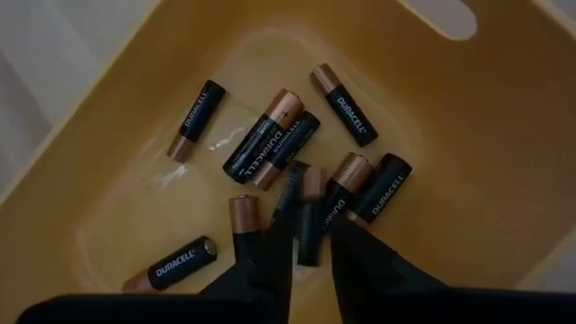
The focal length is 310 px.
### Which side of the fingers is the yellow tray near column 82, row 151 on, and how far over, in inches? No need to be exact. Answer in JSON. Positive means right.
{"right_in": -4}

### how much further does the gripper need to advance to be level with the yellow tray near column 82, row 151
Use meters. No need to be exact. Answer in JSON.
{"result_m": 0.03}

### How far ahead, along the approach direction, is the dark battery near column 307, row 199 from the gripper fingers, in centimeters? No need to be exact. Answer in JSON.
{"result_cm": 3}

